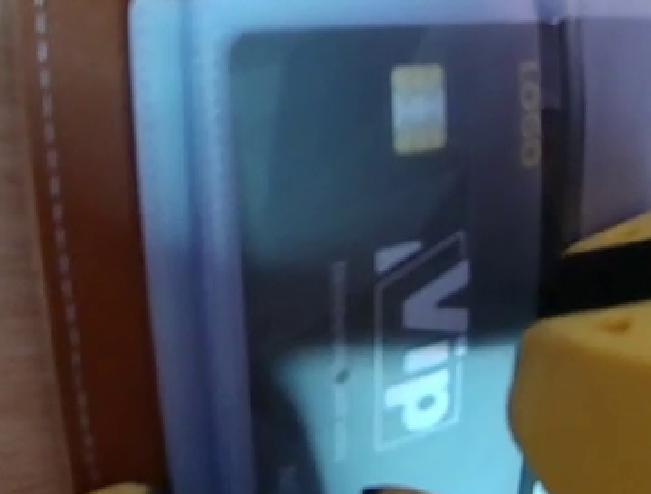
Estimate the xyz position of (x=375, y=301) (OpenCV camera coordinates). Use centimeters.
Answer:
(0.7, 0.7, 10.0)

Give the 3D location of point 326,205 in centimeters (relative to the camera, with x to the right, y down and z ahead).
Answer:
(0.0, -0.5, 9.3)

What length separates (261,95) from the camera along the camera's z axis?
0.281ft

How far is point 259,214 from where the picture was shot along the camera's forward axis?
8.9cm

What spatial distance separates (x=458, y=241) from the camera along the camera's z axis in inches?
4.17

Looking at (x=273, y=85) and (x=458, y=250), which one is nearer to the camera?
(x=273, y=85)

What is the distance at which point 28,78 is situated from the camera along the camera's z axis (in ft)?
0.254

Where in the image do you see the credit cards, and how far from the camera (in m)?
(369,265), 0.099 m

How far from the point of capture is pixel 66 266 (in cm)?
8.4

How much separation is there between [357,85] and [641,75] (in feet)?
0.202

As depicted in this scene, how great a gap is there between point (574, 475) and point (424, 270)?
0.115ft

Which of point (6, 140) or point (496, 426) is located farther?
point (496, 426)

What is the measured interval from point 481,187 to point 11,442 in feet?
0.236

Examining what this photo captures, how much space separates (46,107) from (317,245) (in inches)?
1.43

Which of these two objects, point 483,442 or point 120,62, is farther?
point 483,442

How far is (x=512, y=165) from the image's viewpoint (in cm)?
10.9

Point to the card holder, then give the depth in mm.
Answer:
(71,210), 83 mm

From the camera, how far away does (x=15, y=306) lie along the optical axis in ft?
0.281

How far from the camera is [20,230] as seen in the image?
8.4 cm
